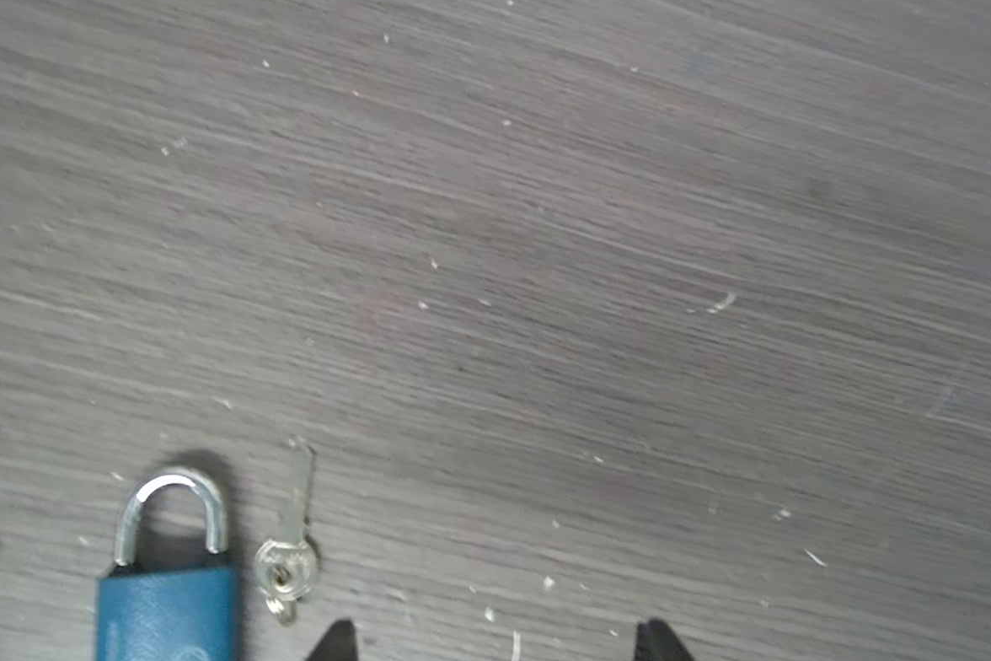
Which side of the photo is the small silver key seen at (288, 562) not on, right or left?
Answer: Right.
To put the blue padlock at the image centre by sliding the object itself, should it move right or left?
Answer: Right.
